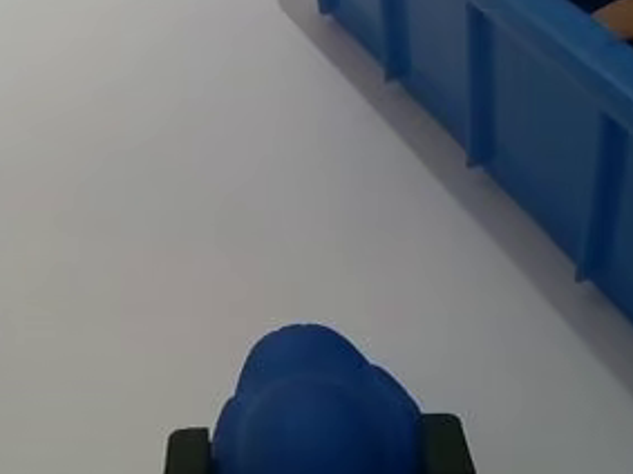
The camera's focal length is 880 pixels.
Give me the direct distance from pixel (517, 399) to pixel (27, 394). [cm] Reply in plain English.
Taking depth into account, pixel (517, 399) and pixel (27, 394) are 11.1 centimetres apart.
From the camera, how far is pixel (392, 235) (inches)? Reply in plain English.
Measured from the camera, pixel (392, 235) is 9.0 inches away.
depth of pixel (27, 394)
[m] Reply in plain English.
In camera coordinates, pixel (27, 394) has a depth of 0.206 metres.
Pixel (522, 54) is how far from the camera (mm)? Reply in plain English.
The z-distance from the camera to pixel (522, 54) is 191 millimetres.
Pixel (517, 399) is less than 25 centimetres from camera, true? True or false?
True.
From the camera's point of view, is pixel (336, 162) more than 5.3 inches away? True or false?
True.
